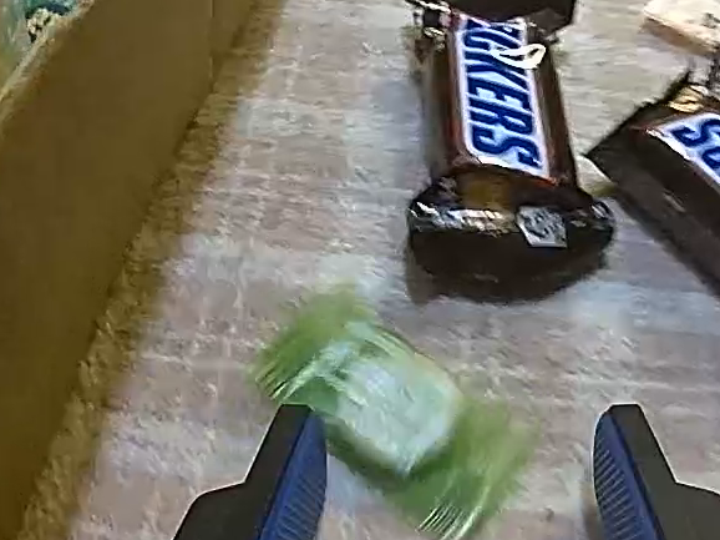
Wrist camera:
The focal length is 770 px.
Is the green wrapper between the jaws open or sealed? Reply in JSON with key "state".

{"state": "sealed"}

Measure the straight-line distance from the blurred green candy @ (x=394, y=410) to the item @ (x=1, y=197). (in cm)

7.3 centimetres.

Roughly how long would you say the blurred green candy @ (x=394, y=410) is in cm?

5.0 centimetres.

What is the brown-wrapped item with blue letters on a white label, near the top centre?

It is a wrapped Snickers bar.

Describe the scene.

A gripper with two dark, blue-lined jaws is over a pale, wood-look surface, with a blurry green-wrapped sweet near its jaws. Two brown-wrapped chocolate bars lie further away, and a brown wall or edge runs along the left side.

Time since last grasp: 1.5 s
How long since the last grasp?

The last grasp was 1.5 s ago.

